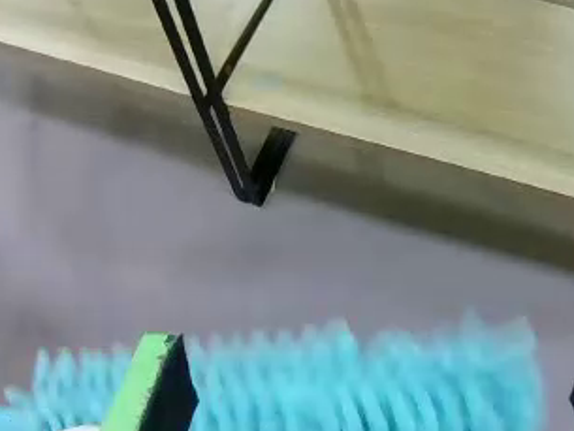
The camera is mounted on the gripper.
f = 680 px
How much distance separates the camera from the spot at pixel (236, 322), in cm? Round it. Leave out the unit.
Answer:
59
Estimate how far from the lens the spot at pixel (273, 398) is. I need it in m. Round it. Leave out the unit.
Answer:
0.36
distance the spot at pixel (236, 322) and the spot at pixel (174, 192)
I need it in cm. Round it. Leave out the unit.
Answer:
15
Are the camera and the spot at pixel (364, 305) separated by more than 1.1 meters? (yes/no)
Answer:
no
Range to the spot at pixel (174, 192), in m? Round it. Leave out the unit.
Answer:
0.65
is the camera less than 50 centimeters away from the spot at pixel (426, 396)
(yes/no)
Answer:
yes
